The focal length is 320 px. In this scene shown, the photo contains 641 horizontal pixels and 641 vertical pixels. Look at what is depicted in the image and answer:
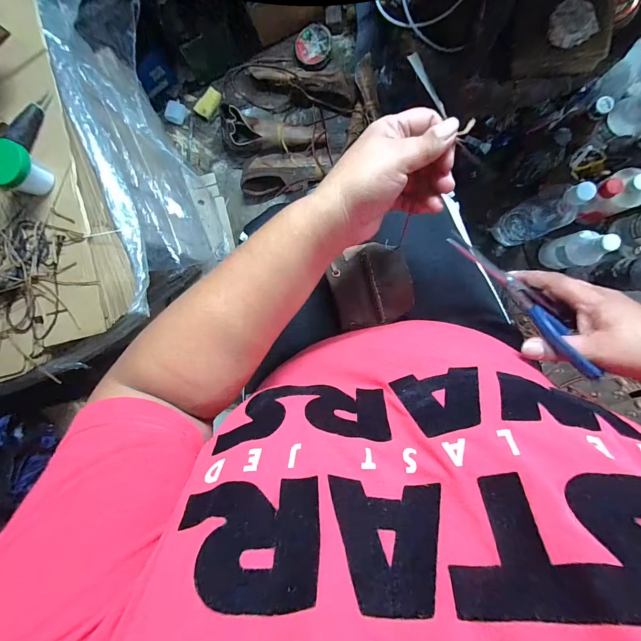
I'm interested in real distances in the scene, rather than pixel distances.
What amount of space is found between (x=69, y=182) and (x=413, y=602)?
1.676 feet

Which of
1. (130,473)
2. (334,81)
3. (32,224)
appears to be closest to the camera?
(130,473)

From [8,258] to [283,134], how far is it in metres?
0.598

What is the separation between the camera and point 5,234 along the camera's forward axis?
387 millimetres

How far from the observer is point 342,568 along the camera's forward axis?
0.134 m

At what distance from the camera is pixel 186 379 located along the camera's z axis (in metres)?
0.233

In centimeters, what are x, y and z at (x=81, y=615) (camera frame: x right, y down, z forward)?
(-9.5, 11.7, 12.6)

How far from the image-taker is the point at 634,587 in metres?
0.113

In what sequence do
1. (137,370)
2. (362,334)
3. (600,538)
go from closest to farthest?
(600,538), (137,370), (362,334)

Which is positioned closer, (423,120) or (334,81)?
(423,120)

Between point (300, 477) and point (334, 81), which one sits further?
point (334, 81)

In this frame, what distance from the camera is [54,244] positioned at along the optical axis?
1.263 feet

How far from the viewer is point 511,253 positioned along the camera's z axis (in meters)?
0.735

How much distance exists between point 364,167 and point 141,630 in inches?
10.31

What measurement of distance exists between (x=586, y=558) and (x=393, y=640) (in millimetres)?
79

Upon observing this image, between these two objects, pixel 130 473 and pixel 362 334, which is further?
pixel 362 334

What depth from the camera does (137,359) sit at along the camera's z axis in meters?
0.229

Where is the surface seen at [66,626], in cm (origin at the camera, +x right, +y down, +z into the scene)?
(-9.8, 11.8, 12.3)

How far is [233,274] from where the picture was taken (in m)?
0.229

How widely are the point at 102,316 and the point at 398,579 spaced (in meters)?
0.404

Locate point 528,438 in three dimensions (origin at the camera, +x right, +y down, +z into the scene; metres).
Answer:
(0.102, 0.058, 0.155)

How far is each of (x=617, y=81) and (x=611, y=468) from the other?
791 mm

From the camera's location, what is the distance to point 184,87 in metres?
0.820
